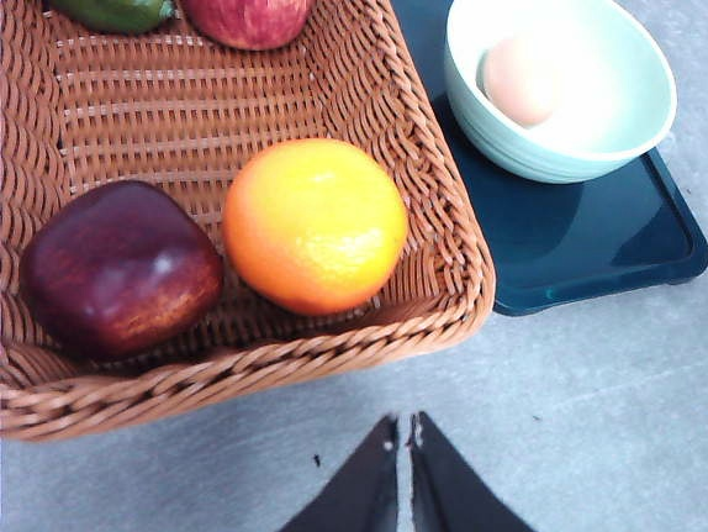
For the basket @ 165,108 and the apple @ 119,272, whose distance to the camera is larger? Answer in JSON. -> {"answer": "basket"}
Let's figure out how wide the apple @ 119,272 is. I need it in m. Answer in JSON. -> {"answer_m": 0.061}
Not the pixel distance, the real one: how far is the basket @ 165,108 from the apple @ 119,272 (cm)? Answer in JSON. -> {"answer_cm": 13.4}
